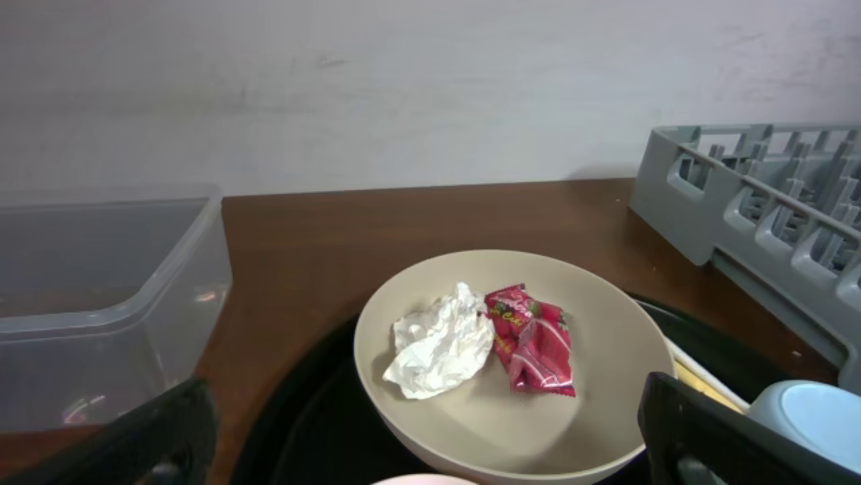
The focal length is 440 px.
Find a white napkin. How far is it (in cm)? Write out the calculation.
Position in the image: (444, 336)
Edges: (419, 313), (461, 382)
Apparent size = √((461 − 419)² + (382 − 313)²) = 81 px
True size ≈ 5.4 cm
Distance = focal length × true size ÷ apparent size = 440 × 5.4 ÷ 81 = 29.3 cm
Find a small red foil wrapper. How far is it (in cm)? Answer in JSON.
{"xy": [533, 337], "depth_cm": 30.2}
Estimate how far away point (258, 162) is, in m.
0.58
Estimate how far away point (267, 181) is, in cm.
59.5
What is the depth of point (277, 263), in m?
0.46
